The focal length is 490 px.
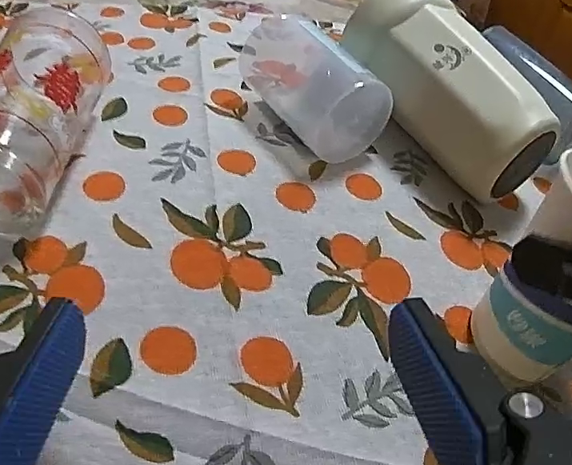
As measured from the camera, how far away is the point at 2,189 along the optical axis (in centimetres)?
17.2

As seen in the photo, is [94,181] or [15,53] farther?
[94,181]

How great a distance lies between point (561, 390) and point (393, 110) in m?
0.19

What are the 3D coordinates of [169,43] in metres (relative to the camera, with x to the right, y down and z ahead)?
(-0.085, -0.138, 0.335)

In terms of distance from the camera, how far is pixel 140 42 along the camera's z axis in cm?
32.9

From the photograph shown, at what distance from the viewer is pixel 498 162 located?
239 millimetres

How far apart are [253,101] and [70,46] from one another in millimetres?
128

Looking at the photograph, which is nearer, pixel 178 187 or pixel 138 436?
pixel 138 436

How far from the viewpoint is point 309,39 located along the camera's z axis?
259 millimetres

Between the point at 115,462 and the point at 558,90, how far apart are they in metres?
0.34

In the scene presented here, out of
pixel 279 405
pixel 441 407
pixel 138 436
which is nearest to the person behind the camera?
pixel 441 407

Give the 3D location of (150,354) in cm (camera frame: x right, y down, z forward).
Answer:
(-4.9, 4.6, 17.3)

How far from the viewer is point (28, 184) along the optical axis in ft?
0.58

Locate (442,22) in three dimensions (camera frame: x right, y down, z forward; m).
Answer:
(0.096, -0.122, 0.263)

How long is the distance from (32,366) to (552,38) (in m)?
1.91

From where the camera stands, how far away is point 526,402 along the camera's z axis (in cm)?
8.0

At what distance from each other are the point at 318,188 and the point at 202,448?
150 mm

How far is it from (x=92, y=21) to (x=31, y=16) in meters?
0.15

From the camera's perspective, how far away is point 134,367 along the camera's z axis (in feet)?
0.55

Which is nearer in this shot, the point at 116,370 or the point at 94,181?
the point at 116,370

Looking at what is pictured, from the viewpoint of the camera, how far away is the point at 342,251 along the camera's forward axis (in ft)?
0.76

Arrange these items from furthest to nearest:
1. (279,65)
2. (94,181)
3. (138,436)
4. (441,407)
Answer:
(279,65)
(94,181)
(138,436)
(441,407)

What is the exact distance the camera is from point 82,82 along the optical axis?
0.21 m
